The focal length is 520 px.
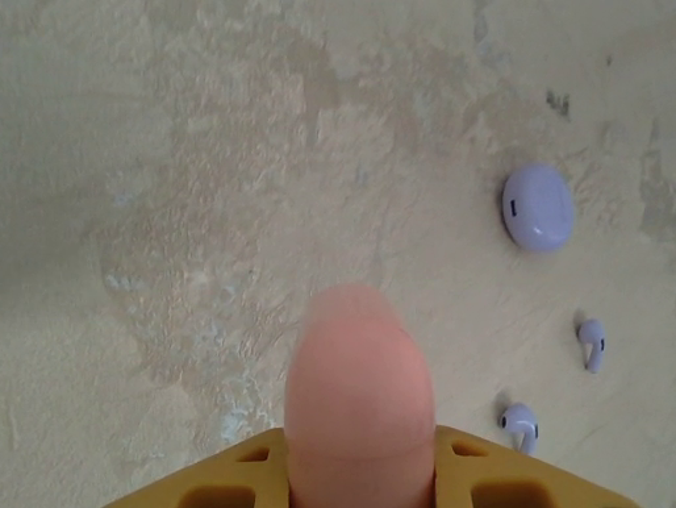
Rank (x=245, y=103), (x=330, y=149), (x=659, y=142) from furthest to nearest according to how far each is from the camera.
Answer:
(x=659, y=142)
(x=330, y=149)
(x=245, y=103)

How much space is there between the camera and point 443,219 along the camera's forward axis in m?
0.250

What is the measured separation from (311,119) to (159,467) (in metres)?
0.137

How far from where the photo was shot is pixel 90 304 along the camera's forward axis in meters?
0.150

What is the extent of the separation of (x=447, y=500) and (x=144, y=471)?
0.116m

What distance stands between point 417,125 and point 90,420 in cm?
18.4

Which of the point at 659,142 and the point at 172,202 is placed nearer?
the point at 172,202

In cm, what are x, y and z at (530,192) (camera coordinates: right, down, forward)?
(10.2, -3.2, 26.8)

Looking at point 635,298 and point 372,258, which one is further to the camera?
point 635,298

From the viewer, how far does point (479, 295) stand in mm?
259

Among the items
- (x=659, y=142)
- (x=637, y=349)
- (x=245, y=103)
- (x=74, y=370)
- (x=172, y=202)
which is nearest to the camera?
(x=74, y=370)

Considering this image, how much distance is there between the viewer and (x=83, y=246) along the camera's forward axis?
151mm

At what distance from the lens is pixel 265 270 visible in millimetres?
186

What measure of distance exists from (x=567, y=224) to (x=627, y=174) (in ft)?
0.508

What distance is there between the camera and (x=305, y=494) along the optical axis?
0.067m

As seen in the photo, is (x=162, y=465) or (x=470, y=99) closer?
(x=162, y=465)

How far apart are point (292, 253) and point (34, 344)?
0.088 metres

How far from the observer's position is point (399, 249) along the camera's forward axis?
22.9 centimetres

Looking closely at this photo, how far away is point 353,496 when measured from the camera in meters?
0.065

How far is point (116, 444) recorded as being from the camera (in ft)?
0.486

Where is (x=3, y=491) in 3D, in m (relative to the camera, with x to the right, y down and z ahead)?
(-0.085, 0.060, 0.131)

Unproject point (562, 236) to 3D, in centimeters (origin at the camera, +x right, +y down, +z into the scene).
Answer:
(12.3, -1.0, 27.7)
